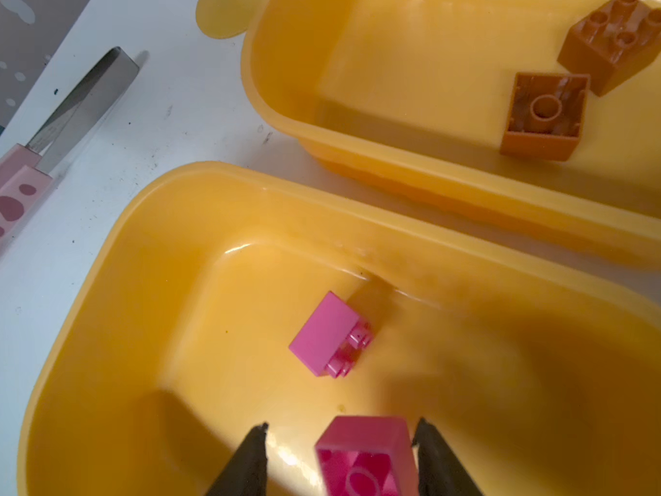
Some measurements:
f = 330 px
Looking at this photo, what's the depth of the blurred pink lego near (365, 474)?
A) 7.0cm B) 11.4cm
B) 11.4cm
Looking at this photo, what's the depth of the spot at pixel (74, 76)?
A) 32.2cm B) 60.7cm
A) 32.2cm
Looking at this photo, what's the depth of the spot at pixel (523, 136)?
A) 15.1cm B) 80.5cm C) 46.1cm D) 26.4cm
A) 15.1cm
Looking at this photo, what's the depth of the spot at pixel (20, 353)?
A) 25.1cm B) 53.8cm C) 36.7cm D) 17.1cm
A) 25.1cm
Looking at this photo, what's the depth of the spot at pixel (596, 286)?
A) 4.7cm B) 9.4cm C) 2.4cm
B) 9.4cm
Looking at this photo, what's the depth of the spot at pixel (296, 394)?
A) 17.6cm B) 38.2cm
A) 17.6cm
